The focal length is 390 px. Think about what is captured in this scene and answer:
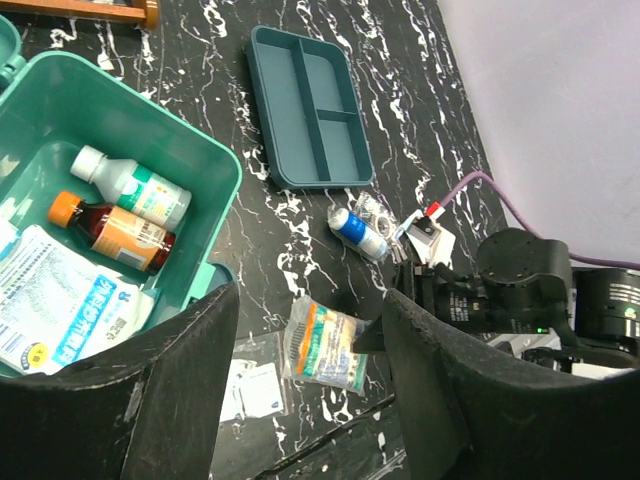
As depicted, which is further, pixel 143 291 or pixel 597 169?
pixel 597 169

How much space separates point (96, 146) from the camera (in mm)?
354

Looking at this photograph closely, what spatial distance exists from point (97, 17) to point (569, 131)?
2.507 ft

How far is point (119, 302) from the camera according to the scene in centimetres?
31.1

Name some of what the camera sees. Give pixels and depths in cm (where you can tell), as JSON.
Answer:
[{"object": "tray", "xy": [311, 120], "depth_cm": 52.5}, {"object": "kit", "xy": [201, 150], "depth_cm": 32.0}, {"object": "small blue-cap bottle", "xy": [359, 230], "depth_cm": 50.6}, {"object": "see-through packet", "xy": [325, 345]}, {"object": "white-blue pack", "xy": [50, 301], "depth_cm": 29.2}, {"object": "brown bottle", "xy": [115, 230], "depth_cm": 32.7}]

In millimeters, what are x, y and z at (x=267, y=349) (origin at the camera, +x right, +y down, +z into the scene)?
(-49, 116, 425)

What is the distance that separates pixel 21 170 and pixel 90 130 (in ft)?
0.222

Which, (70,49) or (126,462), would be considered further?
(70,49)

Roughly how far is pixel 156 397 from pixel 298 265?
0.403m

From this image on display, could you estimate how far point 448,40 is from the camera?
0.808 metres

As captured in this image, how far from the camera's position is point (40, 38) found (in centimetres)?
36.9

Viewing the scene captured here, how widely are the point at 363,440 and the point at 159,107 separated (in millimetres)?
428

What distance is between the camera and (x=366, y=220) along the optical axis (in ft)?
1.761

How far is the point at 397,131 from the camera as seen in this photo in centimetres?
64.5

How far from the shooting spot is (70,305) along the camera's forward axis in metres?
0.297

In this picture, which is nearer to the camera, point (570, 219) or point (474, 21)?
point (570, 219)

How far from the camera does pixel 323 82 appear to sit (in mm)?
570

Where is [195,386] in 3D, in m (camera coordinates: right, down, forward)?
(-0.029, 0.036, 0.098)
